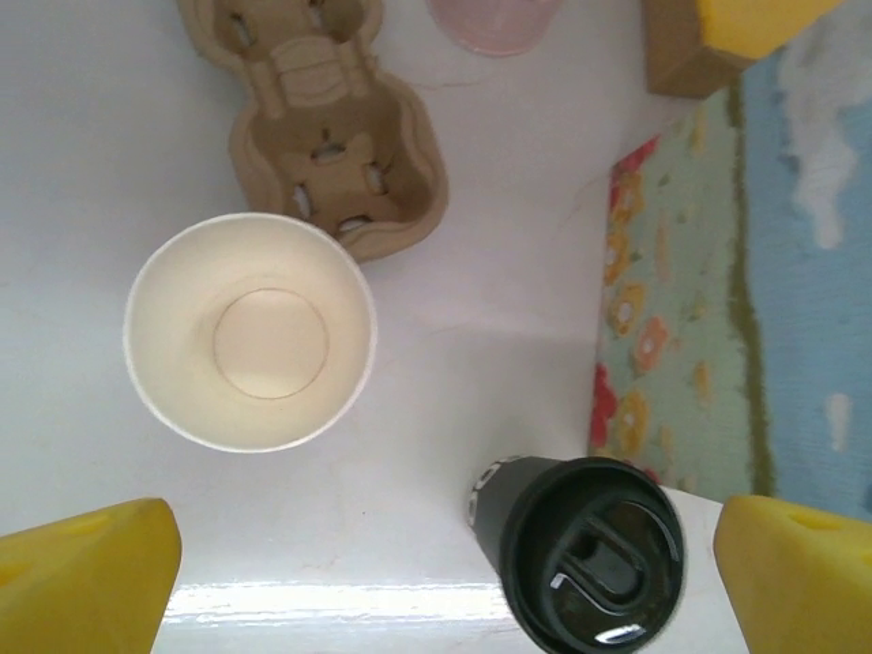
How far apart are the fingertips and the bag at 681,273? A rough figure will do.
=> 0.24 meters
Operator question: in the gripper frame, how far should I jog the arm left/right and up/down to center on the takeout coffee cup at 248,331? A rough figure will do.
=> 0.11 meters left, 0.06 meters down
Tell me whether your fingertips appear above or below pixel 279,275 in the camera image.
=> below
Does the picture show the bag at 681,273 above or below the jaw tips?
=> above
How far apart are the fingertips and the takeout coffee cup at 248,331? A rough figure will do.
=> 0.23 meters
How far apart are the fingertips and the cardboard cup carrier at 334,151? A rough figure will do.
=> 0.28 meters
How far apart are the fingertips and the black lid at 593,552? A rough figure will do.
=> 0.16 meters
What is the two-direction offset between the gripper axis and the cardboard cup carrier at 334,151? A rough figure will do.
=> 0.07 meters left, 0.03 meters up
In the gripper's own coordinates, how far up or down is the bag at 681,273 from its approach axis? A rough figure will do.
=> 0.03 meters down
